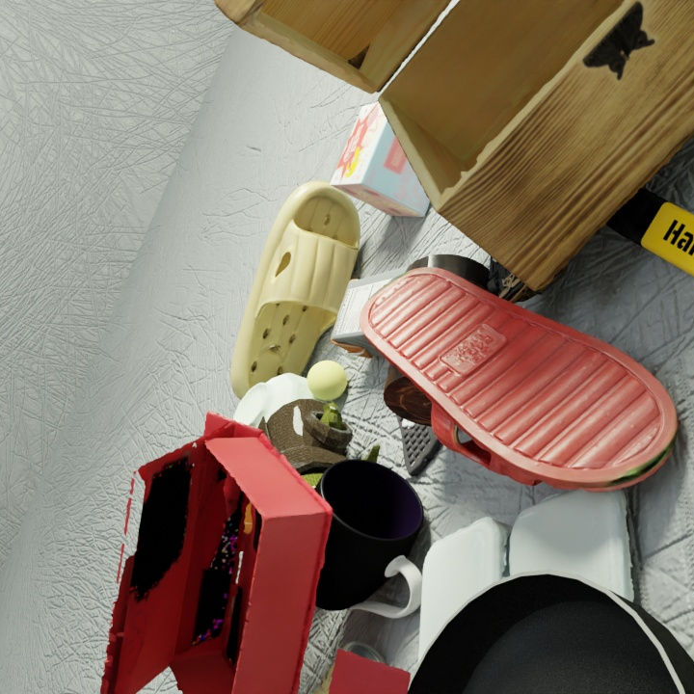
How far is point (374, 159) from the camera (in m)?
0.862
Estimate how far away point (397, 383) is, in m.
0.641
